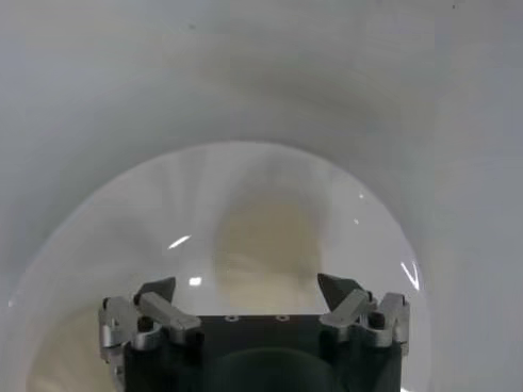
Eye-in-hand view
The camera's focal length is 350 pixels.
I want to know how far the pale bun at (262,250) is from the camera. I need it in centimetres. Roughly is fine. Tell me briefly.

The distance from the camera to the pale bun at (262,250) is 26 cm.

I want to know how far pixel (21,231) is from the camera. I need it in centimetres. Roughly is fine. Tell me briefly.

The depth of pixel (21,231) is 21 cm.

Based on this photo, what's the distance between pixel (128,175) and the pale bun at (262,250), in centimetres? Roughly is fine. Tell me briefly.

The straight-line distance between pixel (128,175) and the pale bun at (262,250) is 11 cm.

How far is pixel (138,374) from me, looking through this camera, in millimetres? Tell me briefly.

The estimated depth of pixel (138,374) from the camera is 127 mm.

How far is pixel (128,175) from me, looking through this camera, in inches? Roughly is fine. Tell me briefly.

The depth of pixel (128,175) is 8 in.

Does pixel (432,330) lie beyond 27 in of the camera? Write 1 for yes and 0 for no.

0

